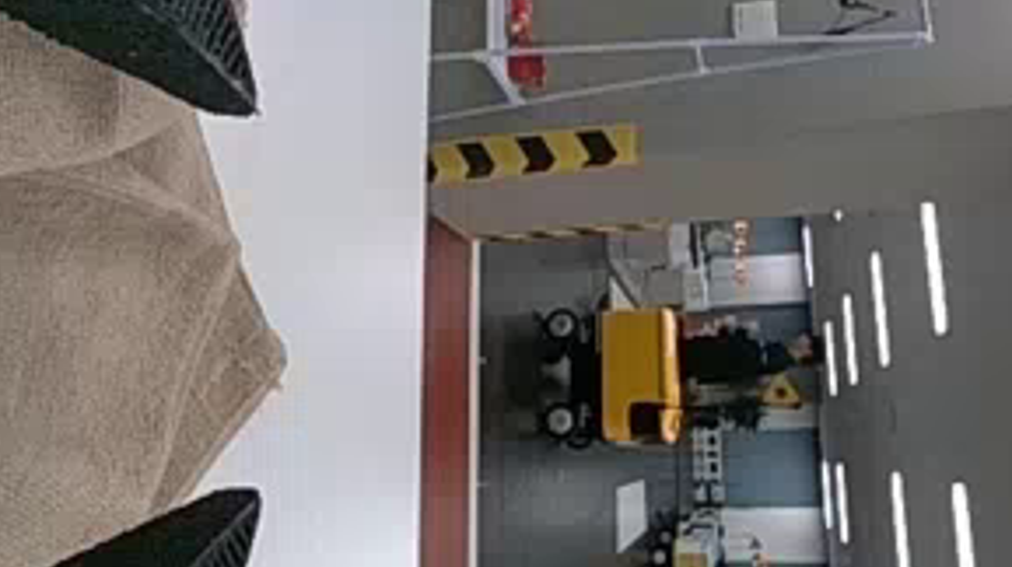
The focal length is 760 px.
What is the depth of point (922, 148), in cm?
226.4
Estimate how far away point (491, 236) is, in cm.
315.2
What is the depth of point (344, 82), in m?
0.512
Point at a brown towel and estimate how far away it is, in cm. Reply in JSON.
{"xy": [106, 351], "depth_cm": 30.2}
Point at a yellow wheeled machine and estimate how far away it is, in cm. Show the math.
Location: (621, 344)
Opposite edges: (611, 313), (611, 442)
Size in pixels = 442 - 313 = 129 px
Physical size ≈ 71.4 cm
Distance from the camera = focal length × physical size / size in pixels = 760 × 71.4 / 129 = 420.7 cm
